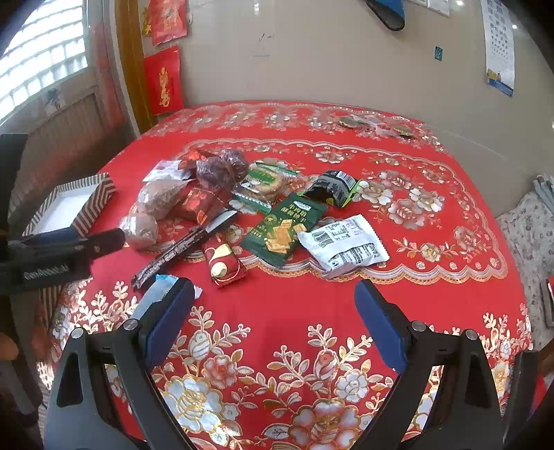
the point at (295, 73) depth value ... 21 in.
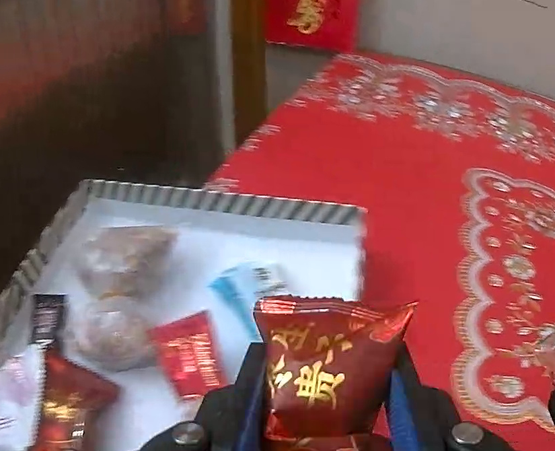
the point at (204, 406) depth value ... 3 in.
